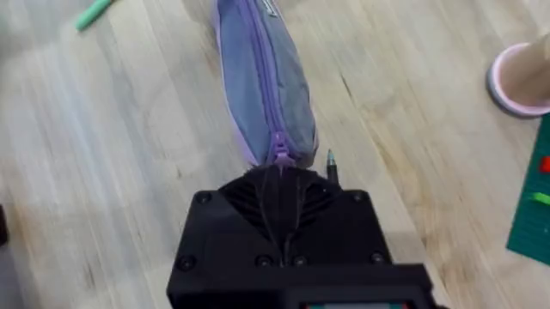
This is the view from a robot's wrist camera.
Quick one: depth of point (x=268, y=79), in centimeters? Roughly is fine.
27
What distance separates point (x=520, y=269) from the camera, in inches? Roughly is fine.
13
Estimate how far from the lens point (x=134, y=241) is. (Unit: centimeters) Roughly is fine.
34
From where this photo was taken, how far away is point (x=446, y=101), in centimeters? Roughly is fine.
35
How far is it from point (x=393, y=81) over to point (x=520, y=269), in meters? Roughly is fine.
0.23
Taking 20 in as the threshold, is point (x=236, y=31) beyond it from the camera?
nope
